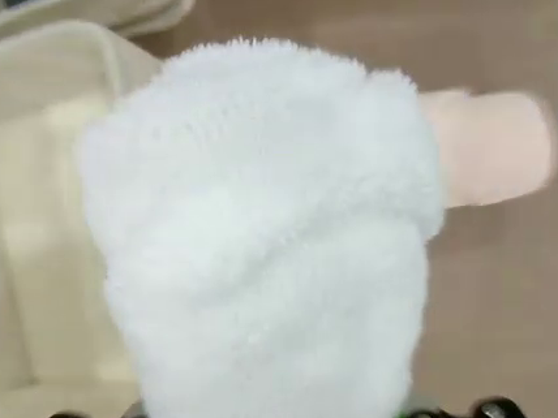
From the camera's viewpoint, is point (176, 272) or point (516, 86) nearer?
point (176, 272)

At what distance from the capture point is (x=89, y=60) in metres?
0.295

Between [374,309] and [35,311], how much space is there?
1.322 ft

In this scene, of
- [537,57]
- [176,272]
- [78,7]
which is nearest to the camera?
[176,272]

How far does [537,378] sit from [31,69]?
0.474m

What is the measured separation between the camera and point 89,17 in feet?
0.975

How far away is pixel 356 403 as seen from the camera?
0.087m

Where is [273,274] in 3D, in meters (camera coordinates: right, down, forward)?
(-0.001, 0.011, 0.081)

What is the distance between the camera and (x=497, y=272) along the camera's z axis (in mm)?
353

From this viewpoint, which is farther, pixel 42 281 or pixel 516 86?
pixel 42 281

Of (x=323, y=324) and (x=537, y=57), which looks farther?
(x=537, y=57)

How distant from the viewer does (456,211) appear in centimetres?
35.3

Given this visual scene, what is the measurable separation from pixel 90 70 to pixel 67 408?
283mm

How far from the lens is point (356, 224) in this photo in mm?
89

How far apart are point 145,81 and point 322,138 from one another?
0.212 metres

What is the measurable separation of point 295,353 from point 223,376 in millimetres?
14

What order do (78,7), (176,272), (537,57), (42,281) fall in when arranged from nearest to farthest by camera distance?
(176,272), (78,7), (537,57), (42,281)

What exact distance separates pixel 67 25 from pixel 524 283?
380 millimetres

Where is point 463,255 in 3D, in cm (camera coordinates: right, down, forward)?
(14.7, 3.6, 35.5)

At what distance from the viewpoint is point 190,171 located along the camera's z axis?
0.082m

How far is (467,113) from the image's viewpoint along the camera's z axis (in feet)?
0.936

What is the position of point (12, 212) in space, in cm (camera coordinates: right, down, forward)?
(-24.7, 0.1, 39.1)

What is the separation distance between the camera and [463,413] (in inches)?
14.38
